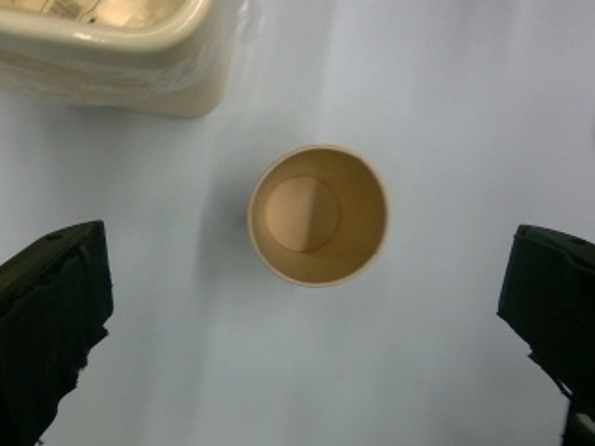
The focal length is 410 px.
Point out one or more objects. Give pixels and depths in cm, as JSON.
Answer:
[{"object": "tub", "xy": [105, 56], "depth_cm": 13.9}, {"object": "cup", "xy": [318, 214], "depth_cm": 28.8}]

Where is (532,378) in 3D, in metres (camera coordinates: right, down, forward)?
(0.176, 0.117, 0.315)

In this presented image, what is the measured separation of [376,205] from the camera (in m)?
0.223

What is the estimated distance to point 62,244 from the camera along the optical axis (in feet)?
0.242

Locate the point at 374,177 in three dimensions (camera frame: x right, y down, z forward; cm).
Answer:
(3.9, -2.3, 21.1)

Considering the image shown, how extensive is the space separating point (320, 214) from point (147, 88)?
0.147 m

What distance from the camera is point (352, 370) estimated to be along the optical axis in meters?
0.299

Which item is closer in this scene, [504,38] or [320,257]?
[320,257]

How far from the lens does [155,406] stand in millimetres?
284

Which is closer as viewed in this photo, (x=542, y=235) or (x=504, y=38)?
(x=542, y=235)

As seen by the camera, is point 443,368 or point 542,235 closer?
point 542,235

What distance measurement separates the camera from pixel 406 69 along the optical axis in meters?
0.292

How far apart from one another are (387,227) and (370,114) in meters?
0.115

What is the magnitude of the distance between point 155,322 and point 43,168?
13.3cm

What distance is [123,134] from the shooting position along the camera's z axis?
0.893 feet

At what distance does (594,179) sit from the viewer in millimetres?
311

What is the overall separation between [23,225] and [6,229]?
1.2 cm

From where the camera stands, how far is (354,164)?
0.723 ft
